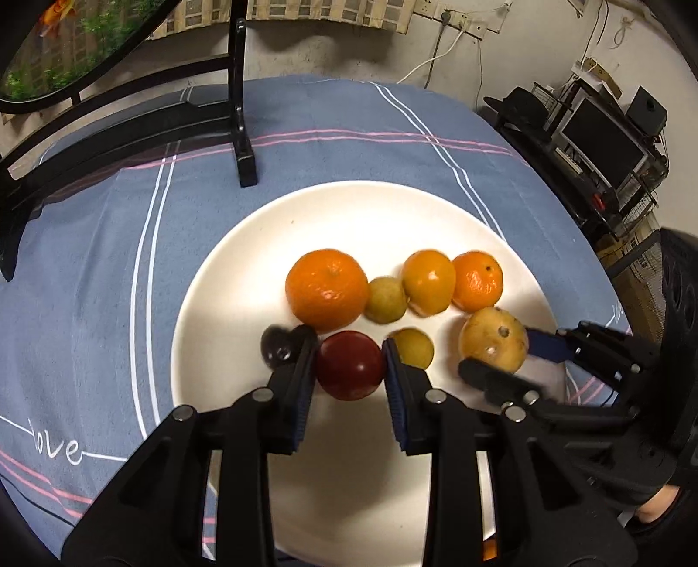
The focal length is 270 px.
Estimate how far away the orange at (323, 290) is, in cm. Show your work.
Physical size ≈ 4.3 cm
Edges: (288, 303), (365, 275)
Size in pixels = √((365 - 288)² + (303 - 275)²) = 82 px
Depth = focal length · physical size / size in pixels = 270 · 4.3 / 82 = 14.2 cm
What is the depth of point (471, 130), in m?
0.343
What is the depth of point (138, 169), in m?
0.207
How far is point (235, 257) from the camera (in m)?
0.146
